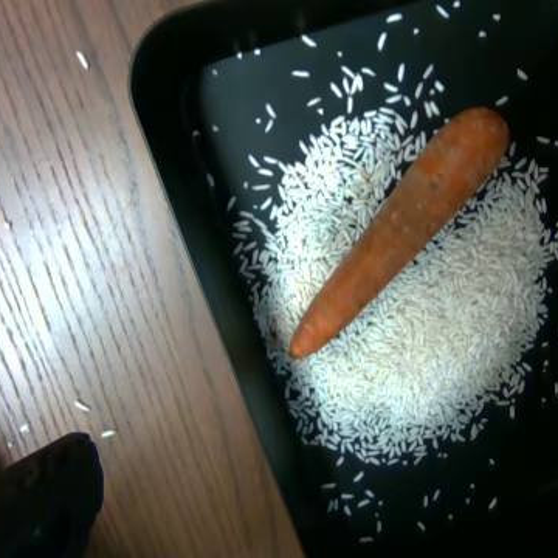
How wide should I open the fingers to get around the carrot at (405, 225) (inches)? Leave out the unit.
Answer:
0.9
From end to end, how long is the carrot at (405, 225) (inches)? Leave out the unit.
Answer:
4.8
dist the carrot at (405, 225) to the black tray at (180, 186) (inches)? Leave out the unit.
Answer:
3.5
